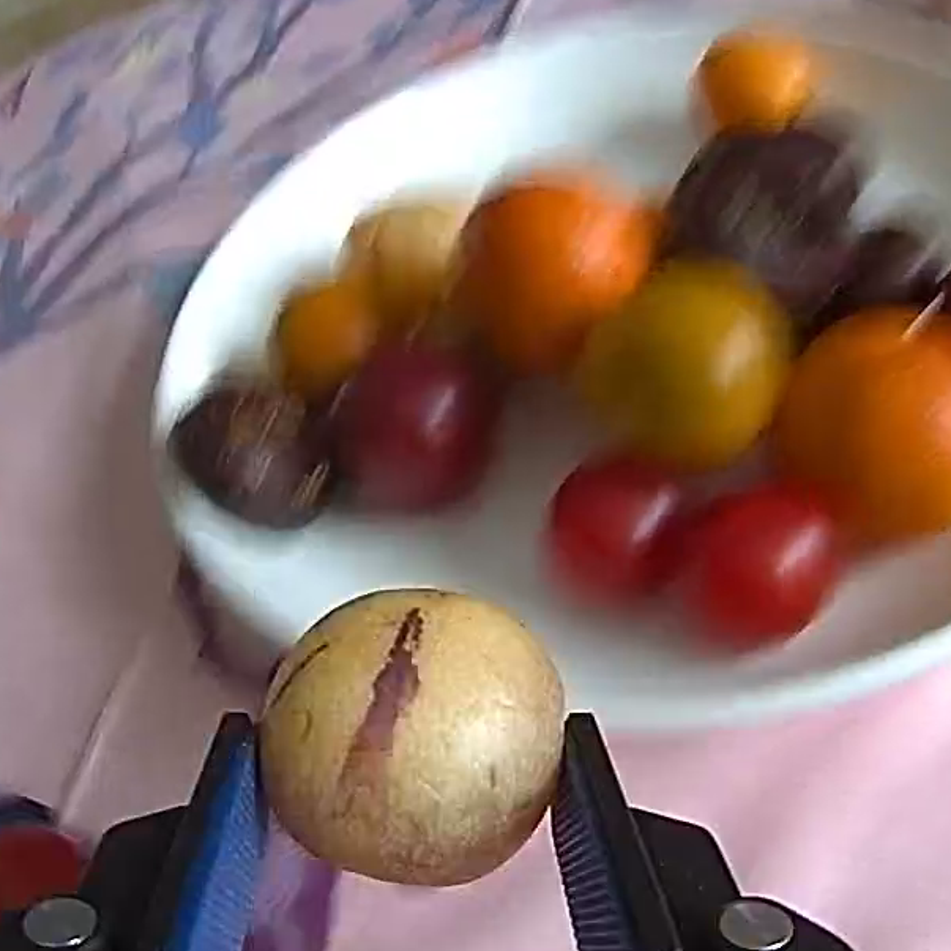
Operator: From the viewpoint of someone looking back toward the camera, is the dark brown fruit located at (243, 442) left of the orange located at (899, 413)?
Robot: no
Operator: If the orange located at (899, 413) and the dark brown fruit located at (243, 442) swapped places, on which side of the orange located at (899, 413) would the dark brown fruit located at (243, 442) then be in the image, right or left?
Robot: right
